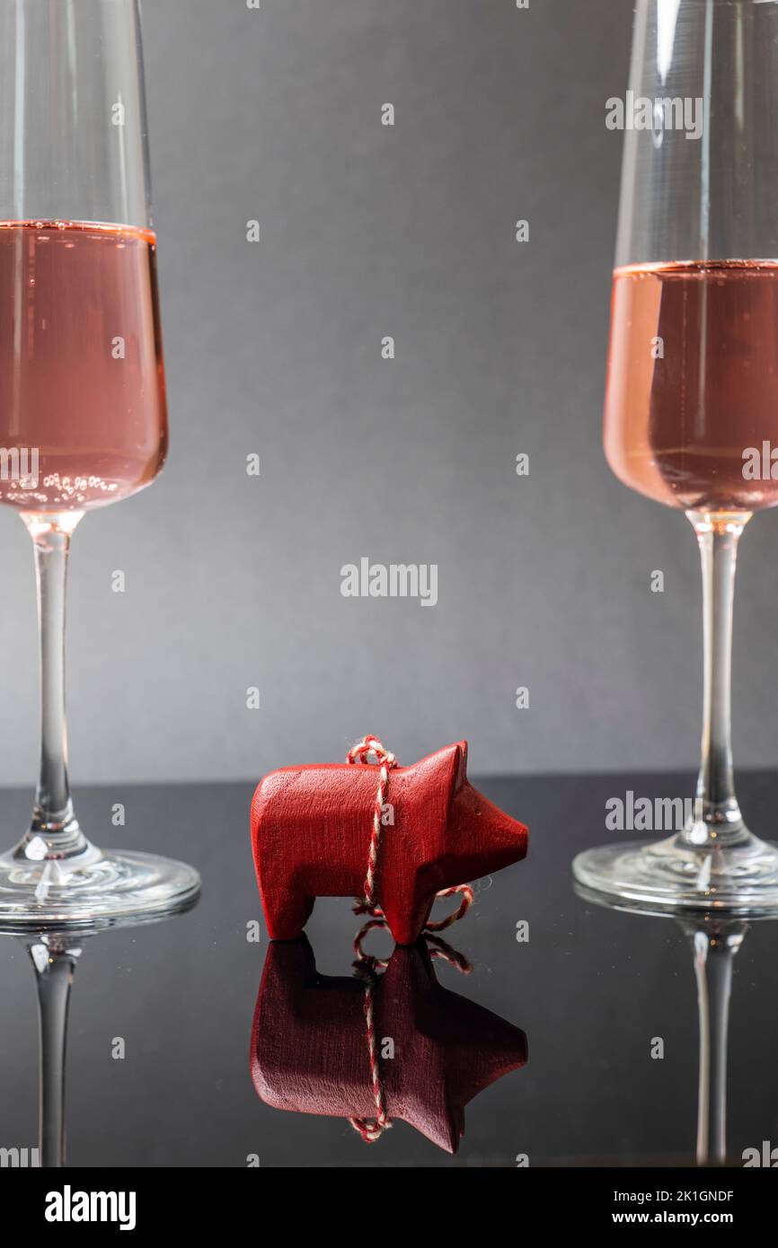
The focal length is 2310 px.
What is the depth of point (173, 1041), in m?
0.466
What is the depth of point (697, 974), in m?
0.504
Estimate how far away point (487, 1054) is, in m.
0.456
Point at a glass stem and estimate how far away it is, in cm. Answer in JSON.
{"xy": [53, 751], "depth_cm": 55.2}
